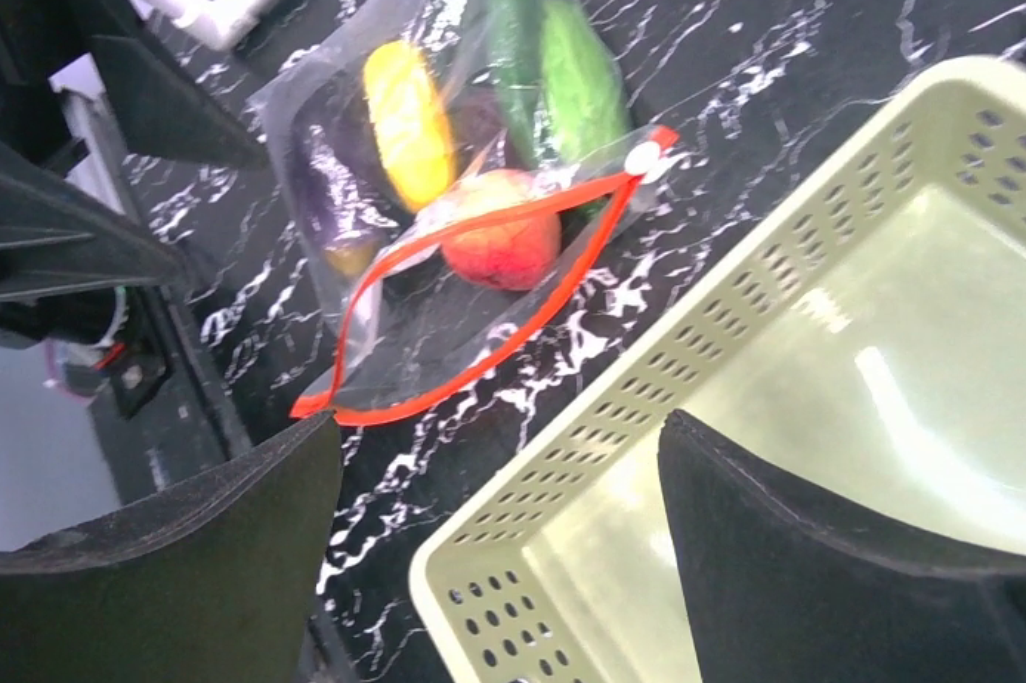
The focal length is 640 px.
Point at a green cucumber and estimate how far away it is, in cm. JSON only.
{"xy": [586, 104], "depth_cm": 32.9}
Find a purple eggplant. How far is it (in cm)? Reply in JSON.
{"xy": [346, 213], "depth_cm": 38.9}
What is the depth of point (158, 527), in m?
0.08
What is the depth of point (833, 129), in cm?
30.4
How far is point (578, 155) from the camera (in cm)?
32.0
